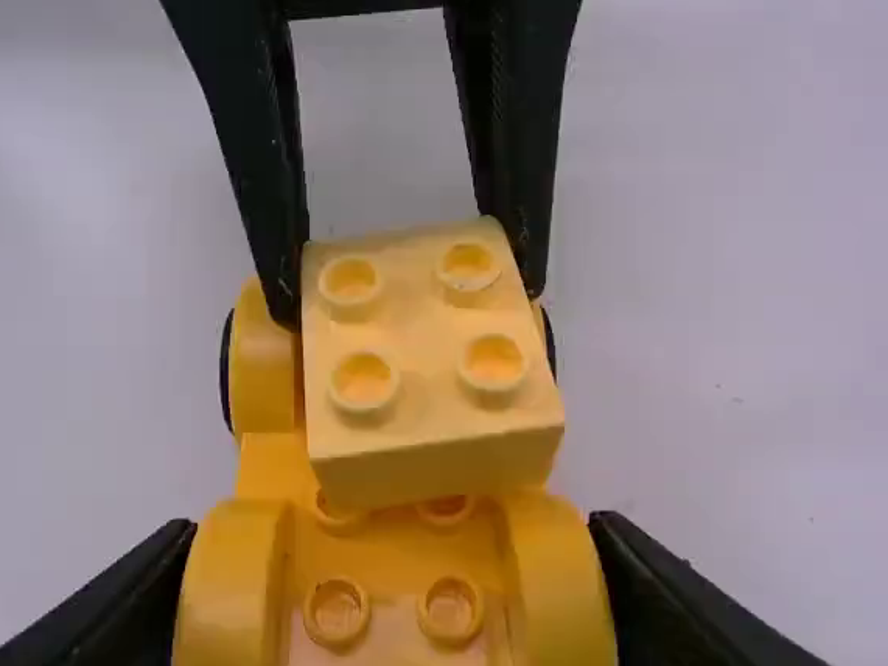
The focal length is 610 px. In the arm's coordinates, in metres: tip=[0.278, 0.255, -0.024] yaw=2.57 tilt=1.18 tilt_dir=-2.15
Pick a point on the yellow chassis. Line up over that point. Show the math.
Yellow chassis: pixel (394, 578)
Going straight down, the gripper lands at: (396, 551)
Offset right in the picture ≈ -0.001 m
Offset up in the picture ≈ -0.006 m
Picture right, in the arm's axes = (cos(yaw), sin(yaw)) = (cos(2.57), sin(2.57)) = (-0.841, 0.541)
Picture up, in the arm's axes = (-sin(yaw), cos(yaw)) = (-0.541, -0.841)
Move = offset right × picture right + offset up × picture up = -0.001 × (-0.841, 0.541) + (-0.006) × (-0.541, -0.841) = (0.004, 0.005) m
Goal = tip + move = (0.278, 0.255) + (0.004, 0.005) = (0.282, 0.260) m
Length of the move = √(0.004² + 0.005²) = 0.006 m
Lined up to begin with (within 0.02 m)? 0.006 < 0.02, so yes
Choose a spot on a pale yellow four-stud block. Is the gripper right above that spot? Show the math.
Pale yellow four-stud block: pixel (414, 319)
Going straight down, the gripper lands at: (396, 551)
Offset right in the picture ≈ 0.002 m
Offset up in the picture ≈ 0.021 m
Picture right, in the arm's axes = (cos(yaw), sin(yaw)) = (cos(2.57), sin(2.57)) = (-0.841, 0.541)
Picture up, in the arm's axes = (-sin(yaw), cos(yaw)) = (-0.541, -0.841)
Move = offset right × picture right + offset up × picture up = 0.002 × (-0.841, 0.541) + 0.021 × (-0.541, -0.841) = (-0.013, -0.017) m
Goal = tip + move = (0.278, 0.255) + (-0.013, -0.017) = (0.265, 0.238) m
Length of the move = √((-0.013)² + (-0.017)²) = 0.021 m
Lined up (within 0.02 m)? 0.021 ≥ 0.02, so no
